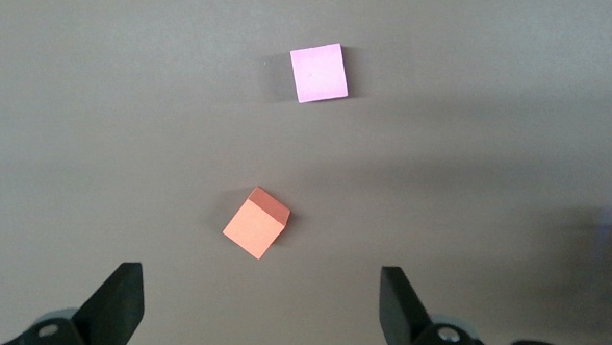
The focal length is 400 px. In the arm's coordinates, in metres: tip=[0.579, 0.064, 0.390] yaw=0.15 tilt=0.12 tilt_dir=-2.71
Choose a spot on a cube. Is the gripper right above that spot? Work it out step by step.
Cube: at (320, 77)
Spot straight below the gripper: (314, 144)
Error right in the picture ≈ 0.012 m
Error up in the picture ≈ 0.090 m
Picture right, in the arm's axes = (cos(yaw), sin(yaw)) = (cos(0.15), sin(0.15)) = (0.989, 0.149)
Picture up, in the arm's axes = (-sin(yaw), cos(yaw)) = (-0.149, 0.989)
Move = error right * picture right + error up * picture up = 0.012 * (0.989, 0.149) + 0.090 * (-0.149, 0.989) = (-0.002, 0.091) m
Target = tip + move = (0.579, 0.064) + (-0.002, 0.091) = (0.577, 0.155) m
Distance to move = sqrt((-0.002)^2 + 0.091^2) = 0.091 m
Lined up (within 0.02 m)? 0.091 >= 0.02, so no
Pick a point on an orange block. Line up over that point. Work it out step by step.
Orange block: at (255, 226)
Spot straight below the gripper: (314, 144)
Error right in the picture ≈ -0.072 m
Error up in the picture ≈ -0.097 m
Picture right, in the arm's axes = (cos(yaw), sin(yaw)) = (cos(0.15), sin(0.15)) = (0.989, 0.149)
Picture up, in the arm's axes = (-sin(yaw), cos(yaw)) = (-0.149, 0.989)
Move = error right * picture right + error up * picture up = -0.072 * (0.989, 0.149) + (-0.097) * (-0.149, 0.989) = (-0.057, -0.107) m
Target = tip + move = (0.579, 0.064) + (-0.057, -0.107) = (0.522, -0.043) m
Distance to move = sqrt((-0.057)^2 + (-0.107)^2) = 0.121 m
Lined up before the move (within 0.02 m)? 0.121 >= 0.02, so no
